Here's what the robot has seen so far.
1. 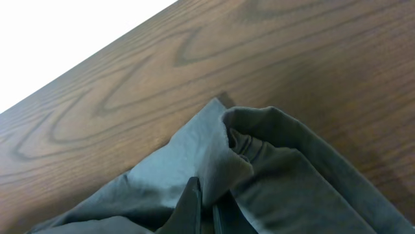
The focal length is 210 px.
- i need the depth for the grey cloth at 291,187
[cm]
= 15.5
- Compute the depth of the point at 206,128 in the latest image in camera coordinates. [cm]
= 19.5
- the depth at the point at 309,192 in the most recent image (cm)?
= 15.0
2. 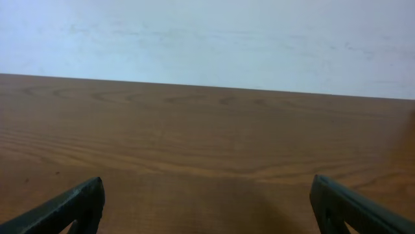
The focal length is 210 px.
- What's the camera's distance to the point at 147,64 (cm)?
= 58.3
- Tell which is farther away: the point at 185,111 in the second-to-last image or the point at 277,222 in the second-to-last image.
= point at 185,111 in the second-to-last image
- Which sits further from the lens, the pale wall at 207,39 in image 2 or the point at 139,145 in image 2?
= pale wall at 207,39 in image 2
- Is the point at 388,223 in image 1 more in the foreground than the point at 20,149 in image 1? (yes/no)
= yes
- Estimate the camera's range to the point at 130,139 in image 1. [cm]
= 24.8
